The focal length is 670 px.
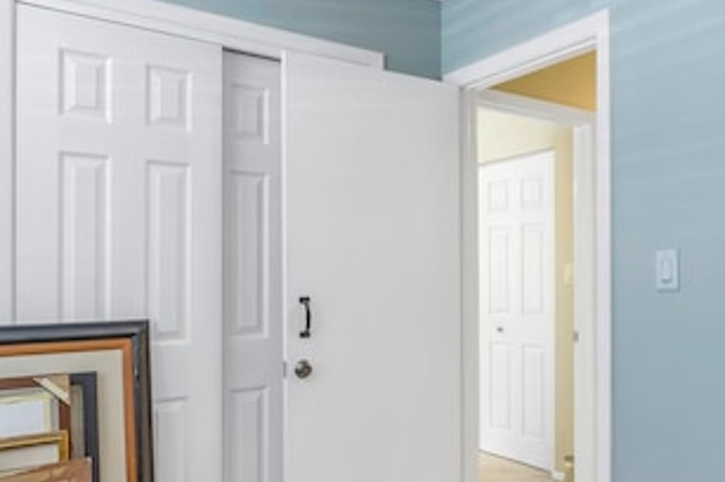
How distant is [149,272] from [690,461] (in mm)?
1824

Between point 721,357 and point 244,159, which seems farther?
point 244,159

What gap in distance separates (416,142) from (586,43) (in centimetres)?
75

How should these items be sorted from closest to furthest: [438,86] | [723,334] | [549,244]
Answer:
[723,334], [438,86], [549,244]

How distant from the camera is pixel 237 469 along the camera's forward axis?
247 cm

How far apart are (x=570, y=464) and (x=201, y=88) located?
2.81 meters

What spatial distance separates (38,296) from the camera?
2174 millimetres

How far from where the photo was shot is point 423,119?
2777 mm

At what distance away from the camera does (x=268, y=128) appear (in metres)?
2.65

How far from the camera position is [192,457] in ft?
7.66

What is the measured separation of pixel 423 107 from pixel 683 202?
1.18m

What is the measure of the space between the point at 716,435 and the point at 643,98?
105 centimetres

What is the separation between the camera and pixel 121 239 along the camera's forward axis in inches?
90.8

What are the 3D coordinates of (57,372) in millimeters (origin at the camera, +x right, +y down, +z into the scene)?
(-883, 399, 2078)

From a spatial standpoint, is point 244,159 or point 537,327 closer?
point 244,159

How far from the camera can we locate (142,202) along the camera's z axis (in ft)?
7.69

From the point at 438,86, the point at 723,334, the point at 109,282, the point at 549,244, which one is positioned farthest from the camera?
the point at 549,244

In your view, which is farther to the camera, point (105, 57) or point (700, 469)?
point (105, 57)

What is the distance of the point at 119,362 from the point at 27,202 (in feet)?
1.79

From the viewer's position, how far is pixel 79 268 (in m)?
2.24

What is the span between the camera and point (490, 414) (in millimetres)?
4654

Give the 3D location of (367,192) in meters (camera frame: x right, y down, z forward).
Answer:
(0.03, -0.17, 2.62)

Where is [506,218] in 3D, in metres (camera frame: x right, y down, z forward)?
(1.00, -0.14, 4.52)
